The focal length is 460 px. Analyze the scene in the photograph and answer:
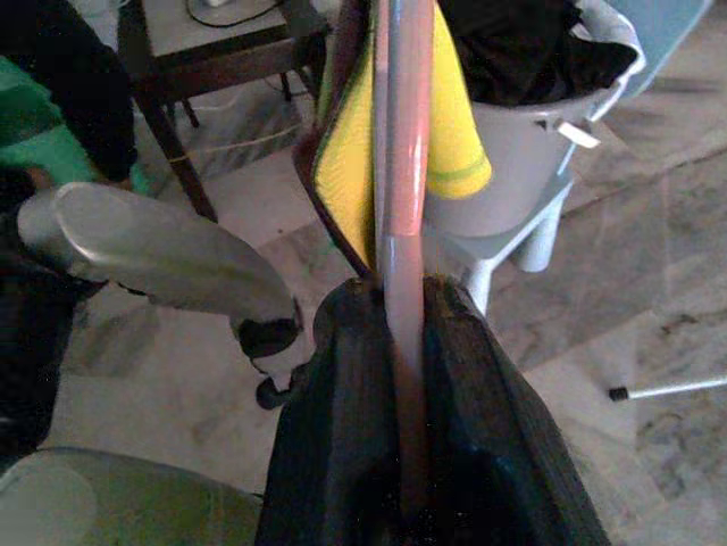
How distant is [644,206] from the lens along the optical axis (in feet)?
3.685

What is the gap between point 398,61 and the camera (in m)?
0.078

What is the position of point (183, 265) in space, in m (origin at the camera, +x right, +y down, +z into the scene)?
(-0.181, 0.000, 0.463)

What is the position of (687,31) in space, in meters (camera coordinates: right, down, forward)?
(0.439, -0.315, 0.617)

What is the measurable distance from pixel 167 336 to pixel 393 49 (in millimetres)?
1081

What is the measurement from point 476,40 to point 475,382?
0.575 m

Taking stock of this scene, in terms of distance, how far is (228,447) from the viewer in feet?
2.947

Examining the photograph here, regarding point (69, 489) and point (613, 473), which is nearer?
point (69, 489)

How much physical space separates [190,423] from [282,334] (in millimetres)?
433

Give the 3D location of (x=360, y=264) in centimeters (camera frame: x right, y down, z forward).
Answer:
(0.0, 0.0, 10.1)

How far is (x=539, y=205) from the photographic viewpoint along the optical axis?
2.665ft

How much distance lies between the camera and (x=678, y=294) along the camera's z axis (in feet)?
3.278

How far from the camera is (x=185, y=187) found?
109.7cm

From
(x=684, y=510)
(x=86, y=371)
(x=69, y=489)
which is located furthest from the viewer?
(x=86, y=371)

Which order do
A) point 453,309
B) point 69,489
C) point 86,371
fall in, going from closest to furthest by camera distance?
point 453,309 < point 69,489 < point 86,371

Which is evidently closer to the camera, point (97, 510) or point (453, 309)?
point (453, 309)

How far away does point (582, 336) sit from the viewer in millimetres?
965

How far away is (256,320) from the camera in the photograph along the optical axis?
23.50 inches

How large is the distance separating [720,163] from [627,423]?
768 mm

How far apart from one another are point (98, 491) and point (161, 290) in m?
0.210

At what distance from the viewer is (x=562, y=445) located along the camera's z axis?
0.064 metres

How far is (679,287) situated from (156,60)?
3.881 feet

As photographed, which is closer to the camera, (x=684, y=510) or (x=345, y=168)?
(x=345, y=168)
